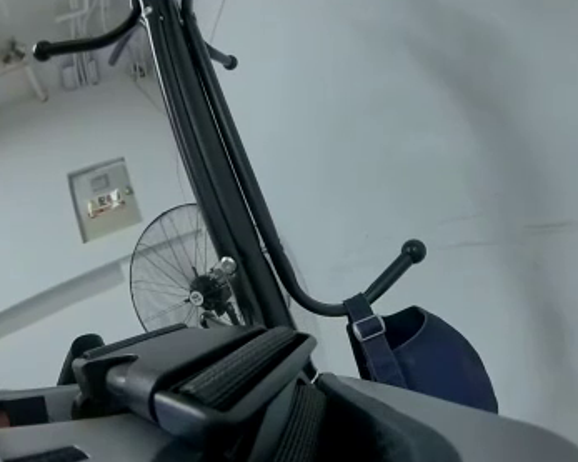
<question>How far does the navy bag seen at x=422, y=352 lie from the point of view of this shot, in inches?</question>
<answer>It's about 6.3 in away.</answer>
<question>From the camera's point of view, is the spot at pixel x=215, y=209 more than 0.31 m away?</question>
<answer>No.</answer>
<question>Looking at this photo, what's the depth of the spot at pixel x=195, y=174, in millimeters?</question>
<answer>Approximately 188 mm.</answer>
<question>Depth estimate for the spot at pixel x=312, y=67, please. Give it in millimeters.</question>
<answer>Looks like 631 mm.</answer>
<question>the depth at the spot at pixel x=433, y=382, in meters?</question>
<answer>Its depth is about 0.149 m.</answer>
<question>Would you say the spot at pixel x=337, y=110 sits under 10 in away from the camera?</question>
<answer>No.</answer>
